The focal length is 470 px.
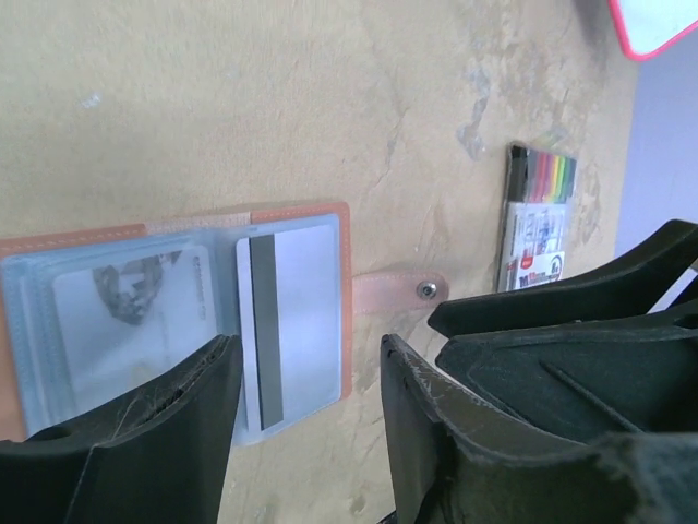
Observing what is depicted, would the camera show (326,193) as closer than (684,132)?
Yes

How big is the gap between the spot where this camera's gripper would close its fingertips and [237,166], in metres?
0.084

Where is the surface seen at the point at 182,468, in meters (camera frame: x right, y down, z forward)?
(-0.032, 0.039, 0.087)

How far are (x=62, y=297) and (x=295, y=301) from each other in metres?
0.093

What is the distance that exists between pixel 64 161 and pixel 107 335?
2.25 inches

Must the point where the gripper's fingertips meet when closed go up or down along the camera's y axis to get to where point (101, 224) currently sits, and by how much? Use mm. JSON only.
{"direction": "up", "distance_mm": 39}

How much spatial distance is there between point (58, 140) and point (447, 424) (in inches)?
5.55

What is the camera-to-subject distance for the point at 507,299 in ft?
0.685

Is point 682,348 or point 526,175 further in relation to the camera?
point 526,175

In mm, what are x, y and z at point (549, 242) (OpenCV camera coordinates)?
(165, -16, 392)

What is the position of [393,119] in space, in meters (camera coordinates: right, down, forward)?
(0.024, -0.076, 0.253)

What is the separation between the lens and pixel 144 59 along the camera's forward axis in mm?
158

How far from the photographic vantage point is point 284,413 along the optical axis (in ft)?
0.693

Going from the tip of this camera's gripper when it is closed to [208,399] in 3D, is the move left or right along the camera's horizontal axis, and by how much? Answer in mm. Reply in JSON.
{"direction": "left", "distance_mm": 19}

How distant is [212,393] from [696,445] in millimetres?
95

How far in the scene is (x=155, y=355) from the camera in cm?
16.1

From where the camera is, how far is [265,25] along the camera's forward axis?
189 millimetres

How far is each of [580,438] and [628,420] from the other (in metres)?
0.017

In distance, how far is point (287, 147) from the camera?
0.677ft

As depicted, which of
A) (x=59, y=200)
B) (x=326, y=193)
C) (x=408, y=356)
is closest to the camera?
(x=408, y=356)

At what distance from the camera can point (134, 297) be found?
15.3cm

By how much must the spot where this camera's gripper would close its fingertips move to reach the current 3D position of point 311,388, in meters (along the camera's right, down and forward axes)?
(-0.006, 0.034, 0.075)

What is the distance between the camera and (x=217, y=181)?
0.603ft

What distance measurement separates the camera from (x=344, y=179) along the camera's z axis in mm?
233

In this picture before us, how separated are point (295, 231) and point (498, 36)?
22.2 centimetres

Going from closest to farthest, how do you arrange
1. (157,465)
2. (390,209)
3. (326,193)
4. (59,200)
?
(157,465) → (59,200) → (326,193) → (390,209)

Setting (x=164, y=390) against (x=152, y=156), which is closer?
(x=164, y=390)
